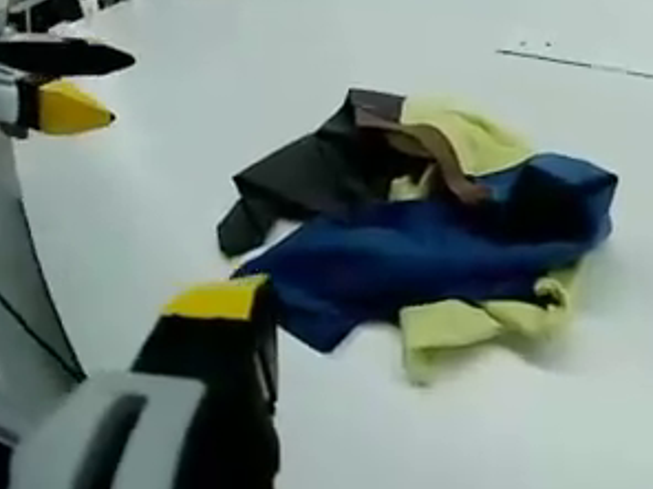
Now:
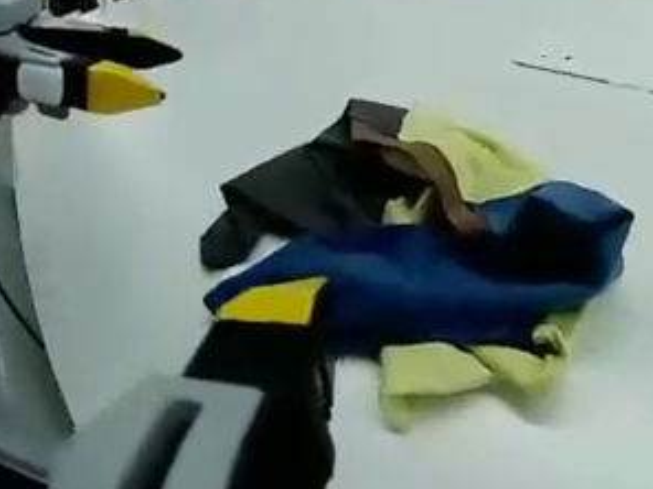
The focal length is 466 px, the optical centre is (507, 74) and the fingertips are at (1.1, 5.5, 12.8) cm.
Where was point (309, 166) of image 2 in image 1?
[318, 154]
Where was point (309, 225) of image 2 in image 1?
[321, 208]
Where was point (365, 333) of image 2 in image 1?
[380, 299]
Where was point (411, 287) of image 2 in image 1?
[423, 253]
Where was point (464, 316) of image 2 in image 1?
[472, 276]
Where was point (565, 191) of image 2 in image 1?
[555, 161]
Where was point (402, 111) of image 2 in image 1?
[400, 98]
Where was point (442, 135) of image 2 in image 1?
[440, 117]
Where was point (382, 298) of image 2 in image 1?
[393, 267]
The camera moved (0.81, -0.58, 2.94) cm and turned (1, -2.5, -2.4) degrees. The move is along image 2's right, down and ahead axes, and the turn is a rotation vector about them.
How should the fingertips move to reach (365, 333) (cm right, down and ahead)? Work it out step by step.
In image 1: (380, 299)
Lens distortion: too large to triangulate
Depth by eye ≈ 20.9 cm
Right of the camera ≈ -7.5 cm
Down from the camera ≈ 13.6 cm
Offset = (right, down, depth) - fingertips = (-7.5, 13.6, 20.9) - (1.1, 5.5, 12.8) = (-8.6, 8.1, 8.1) cm
Would the fingertips close on that exact spot? no
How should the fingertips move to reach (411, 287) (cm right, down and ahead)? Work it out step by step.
In image 1: (423, 253)
Lens distortion: too large to triangulate
Depth by eye ≈ 22.1 cm
Right of the camera ≈ -5.0 cm
Down from the camera ≈ 11.1 cm
Offset = (right, down, depth) - fingertips = (-5.0, 11.1, 22.1) - (1.1, 5.5, 12.8) = (-6.1, 5.6, 9.3) cm
Would the fingertips close on that exact spot? no
